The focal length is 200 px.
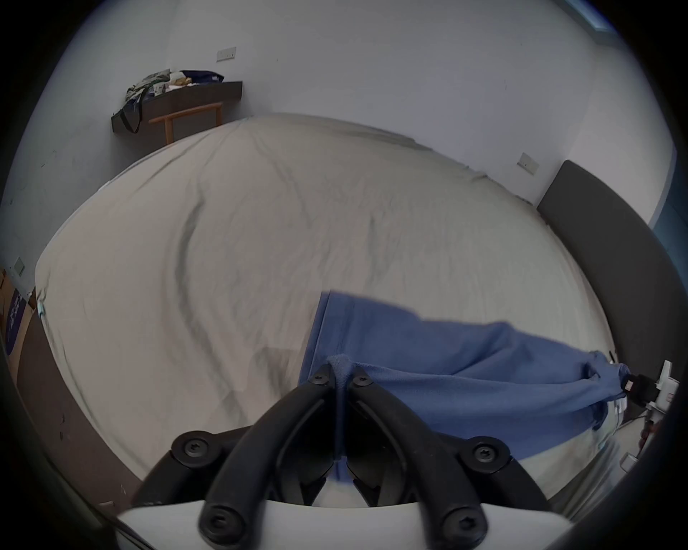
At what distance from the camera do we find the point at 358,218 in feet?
1.058

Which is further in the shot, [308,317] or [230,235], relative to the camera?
[230,235]

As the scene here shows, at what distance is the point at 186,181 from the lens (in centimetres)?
31.1

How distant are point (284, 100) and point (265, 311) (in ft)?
4.714

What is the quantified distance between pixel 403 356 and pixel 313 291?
0.114 m

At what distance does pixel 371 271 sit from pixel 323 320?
0.094 meters

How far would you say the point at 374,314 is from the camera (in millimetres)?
208

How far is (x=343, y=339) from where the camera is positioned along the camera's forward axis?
18.1 cm

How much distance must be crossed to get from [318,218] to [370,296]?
5.89 inches

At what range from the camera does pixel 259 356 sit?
0.525 ft

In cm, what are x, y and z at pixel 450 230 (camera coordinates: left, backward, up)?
(-21.5, -37.3, 9.4)

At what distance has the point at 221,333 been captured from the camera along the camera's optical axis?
16.3 cm

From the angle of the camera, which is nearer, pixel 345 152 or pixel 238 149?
pixel 238 149

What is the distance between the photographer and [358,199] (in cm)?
36.4

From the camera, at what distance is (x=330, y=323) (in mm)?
191

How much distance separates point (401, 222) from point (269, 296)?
0.839ft

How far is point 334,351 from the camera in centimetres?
17.2

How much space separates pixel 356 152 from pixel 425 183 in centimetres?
24.7

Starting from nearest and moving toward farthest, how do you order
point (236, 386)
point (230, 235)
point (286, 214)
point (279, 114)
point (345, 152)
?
point (236, 386)
point (230, 235)
point (286, 214)
point (345, 152)
point (279, 114)

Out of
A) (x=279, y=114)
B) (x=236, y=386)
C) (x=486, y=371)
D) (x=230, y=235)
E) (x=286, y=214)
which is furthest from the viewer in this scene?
(x=279, y=114)

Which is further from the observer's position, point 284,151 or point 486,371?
point 284,151

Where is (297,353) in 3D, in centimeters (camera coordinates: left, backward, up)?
(4.1, -17.0, -6.9)

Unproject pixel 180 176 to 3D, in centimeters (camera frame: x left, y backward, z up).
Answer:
(36.7, -32.1, 22.3)
